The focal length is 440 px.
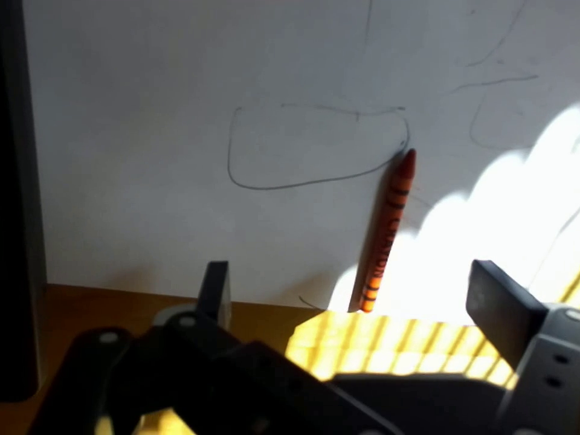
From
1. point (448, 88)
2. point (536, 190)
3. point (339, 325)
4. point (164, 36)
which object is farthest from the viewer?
point (339, 325)

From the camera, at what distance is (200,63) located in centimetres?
15.1

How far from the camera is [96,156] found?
163mm

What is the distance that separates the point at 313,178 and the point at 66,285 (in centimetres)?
11.9

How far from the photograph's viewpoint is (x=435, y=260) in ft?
0.69

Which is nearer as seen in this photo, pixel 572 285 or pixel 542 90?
pixel 542 90

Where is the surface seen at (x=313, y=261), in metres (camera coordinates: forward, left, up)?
(0.202, -0.010, -0.020)

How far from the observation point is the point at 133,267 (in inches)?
7.56

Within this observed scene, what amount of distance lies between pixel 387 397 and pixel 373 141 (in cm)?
10.8

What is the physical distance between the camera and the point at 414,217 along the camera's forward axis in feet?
0.64

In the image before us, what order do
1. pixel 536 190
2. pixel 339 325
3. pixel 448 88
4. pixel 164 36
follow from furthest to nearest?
pixel 339 325 → pixel 536 190 → pixel 448 88 → pixel 164 36

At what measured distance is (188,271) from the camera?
0.20 metres

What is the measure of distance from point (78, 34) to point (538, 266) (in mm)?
220

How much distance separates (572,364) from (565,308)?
0.04 meters

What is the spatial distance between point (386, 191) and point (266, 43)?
78mm

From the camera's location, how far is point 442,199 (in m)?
0.19

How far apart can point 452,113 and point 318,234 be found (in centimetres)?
7.2

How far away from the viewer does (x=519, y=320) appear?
5.17 inches

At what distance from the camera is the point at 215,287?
0.13m

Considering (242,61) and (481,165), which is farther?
(481,165)

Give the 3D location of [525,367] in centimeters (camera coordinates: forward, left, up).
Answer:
(9.1, -4.7, -3.0)

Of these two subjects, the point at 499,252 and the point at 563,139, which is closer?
the point at 563,139

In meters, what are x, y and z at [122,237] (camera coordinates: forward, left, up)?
(0.183, 0.071, -0.009)
